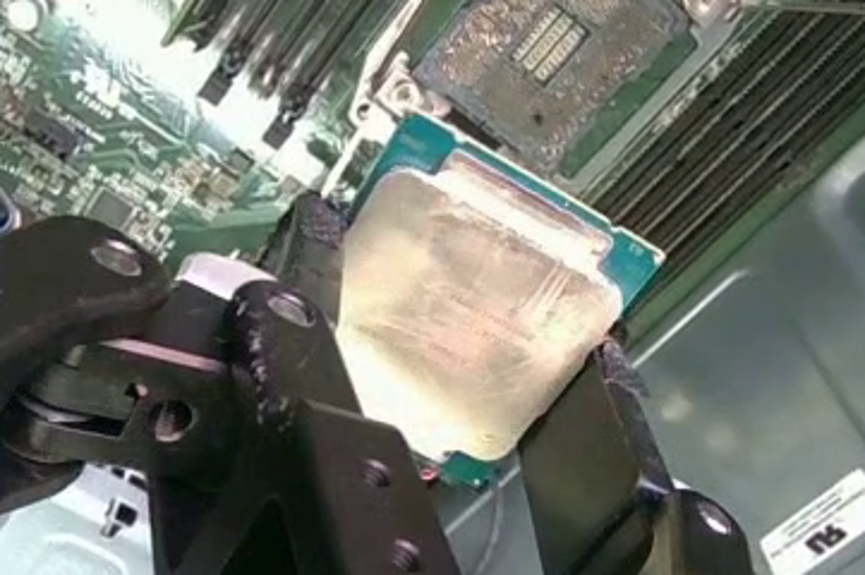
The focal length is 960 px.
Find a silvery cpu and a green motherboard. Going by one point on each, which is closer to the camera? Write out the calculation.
Silvery cpu: at (480, 327), depth ≈ 14.5 cm
Green motherboard: at (104, 49), depth ≈ 26.6 cm
Compare the depths: 14.5 < 26.6
Closer: silvery cpu
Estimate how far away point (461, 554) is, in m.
0.345
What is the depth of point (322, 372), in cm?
10.4
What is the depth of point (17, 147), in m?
0.284
